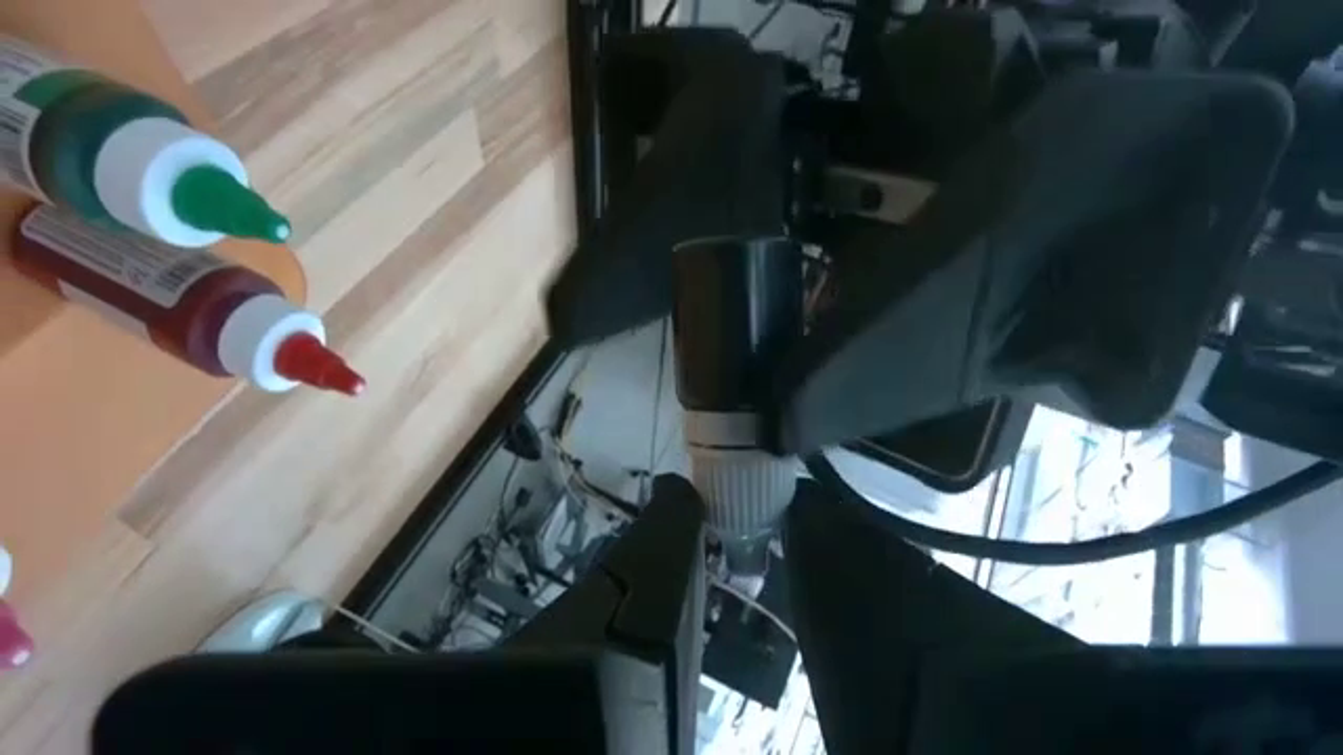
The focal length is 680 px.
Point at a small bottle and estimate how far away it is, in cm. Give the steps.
Position in the image: (206, 307)
Edges: (168, 353), (216, 257)
Size in the image = sqrt((216 - 168)^2 + (353 - 257)^2) = 107 px
Real size ≈ 3.2 cm
Distance from the camera = focal length * real size / size in the image = 680 * 3.2 / 107 = 20.3 cm
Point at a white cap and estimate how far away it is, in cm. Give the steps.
Position in the image: (156, 147)
Edges: (143, 231), (192, 129)
Size in the image = sqrt((192 - 143)^2 + (231 - 129)^2) = 113 px
Real size ≈ 2.6 cm
Distance from the camera = focal length * real size / size in the image = 680 * 2.6 / 113 = 15.6 cm
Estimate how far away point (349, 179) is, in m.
0.331
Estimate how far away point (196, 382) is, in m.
0.297
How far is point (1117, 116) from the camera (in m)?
0.097
